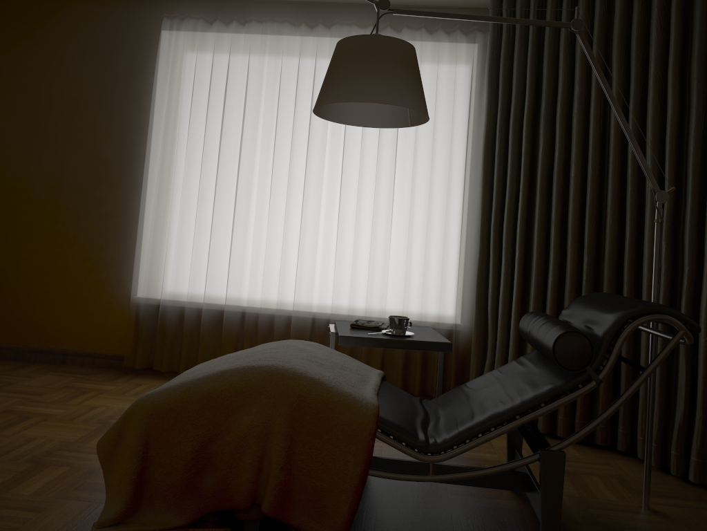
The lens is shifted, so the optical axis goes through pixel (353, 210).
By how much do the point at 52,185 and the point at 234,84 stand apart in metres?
1.40

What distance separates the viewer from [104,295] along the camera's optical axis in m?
3.97

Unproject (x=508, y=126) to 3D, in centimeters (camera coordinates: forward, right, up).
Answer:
(355, 90, 49)

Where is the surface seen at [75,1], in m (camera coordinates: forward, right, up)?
(4.12, -1.88, 1.41)

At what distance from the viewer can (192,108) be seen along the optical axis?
153 inches

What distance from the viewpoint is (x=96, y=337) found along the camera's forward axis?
3.96 metres

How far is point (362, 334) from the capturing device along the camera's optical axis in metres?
2.71

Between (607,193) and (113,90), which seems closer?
(607,193)

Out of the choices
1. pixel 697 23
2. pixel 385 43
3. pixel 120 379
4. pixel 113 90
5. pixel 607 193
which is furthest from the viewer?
pixel 113 90

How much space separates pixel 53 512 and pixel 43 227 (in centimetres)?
253

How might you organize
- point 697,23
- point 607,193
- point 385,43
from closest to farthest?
1. point 385,43
2. point 697,23
3. point 607,193

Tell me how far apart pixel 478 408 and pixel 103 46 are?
3418mm

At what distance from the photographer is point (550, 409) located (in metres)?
1.85

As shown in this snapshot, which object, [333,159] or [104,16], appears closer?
[333,159]

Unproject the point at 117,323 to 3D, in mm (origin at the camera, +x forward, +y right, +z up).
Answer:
(3953, -1529, -730)

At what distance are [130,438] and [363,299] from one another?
2.00m

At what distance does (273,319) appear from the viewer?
12.5ft

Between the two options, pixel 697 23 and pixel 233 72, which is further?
pixel 233 72

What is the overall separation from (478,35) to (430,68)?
1.17 ft

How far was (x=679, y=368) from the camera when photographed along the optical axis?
8.84 ft

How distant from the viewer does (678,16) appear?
2.85 m

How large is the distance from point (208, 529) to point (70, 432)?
1266 mm

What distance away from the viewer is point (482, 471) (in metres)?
1.86
